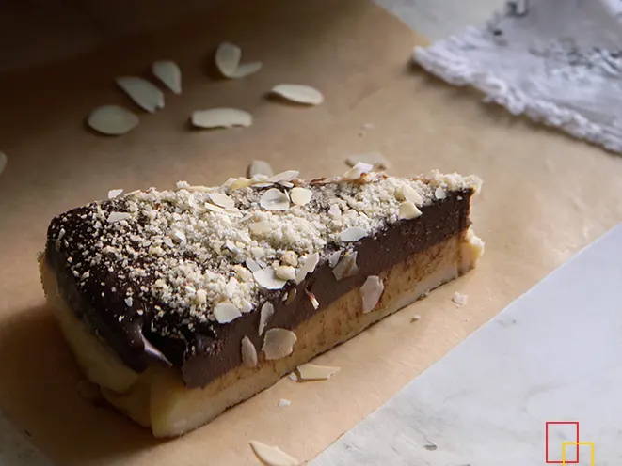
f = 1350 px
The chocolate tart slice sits 29.7 cm from the camera.
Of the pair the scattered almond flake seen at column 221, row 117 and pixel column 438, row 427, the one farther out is the scattered almond flake seen at column 221, row 117.
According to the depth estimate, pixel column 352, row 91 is 39.8 cm from the camera.
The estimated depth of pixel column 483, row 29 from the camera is 42.6 cm.
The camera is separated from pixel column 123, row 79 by 39.6 cm.
